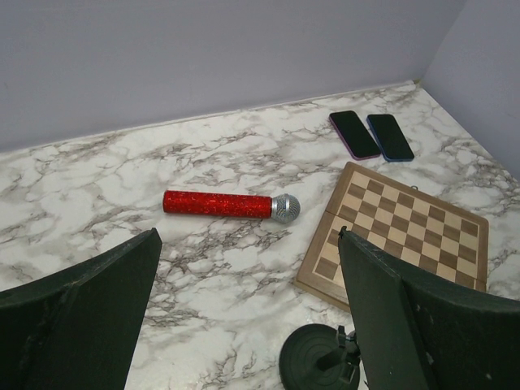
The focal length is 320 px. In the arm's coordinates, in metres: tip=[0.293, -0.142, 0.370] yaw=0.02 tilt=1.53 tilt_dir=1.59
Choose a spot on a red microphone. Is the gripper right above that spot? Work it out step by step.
Red microphone: pixel (282, 207)
Spot straight below the gripper: (227, 372)
Offset right in the picture ≈ 0.074 m
Offset up in the picture ≈ 0.241 m
Picture right, in the arm's axes = (cos(yaw), sin(yaw)) = (cos(0.02), sin(0.02)) = (1.000, 0.020)
Picture up, in the arm's axes = (-sin(yaw), cos(yaw)) = (-0.020, 1.000)
Move = offset right · picture right + offset up · picture up = 0.074 · (1.000, 0.020) + 0.241 · (-0.020, 1.000) = (0.069, 0.242) m
New position = tip + move = (0.293, -0.142) + (0.069, 0.242) = (0.362, 0.100) m
Distance to move = √(0.069² + 0.242²) = 0.252 m
Lined up (within 0.02 m)? 0.252 ≥ 0.02, so no
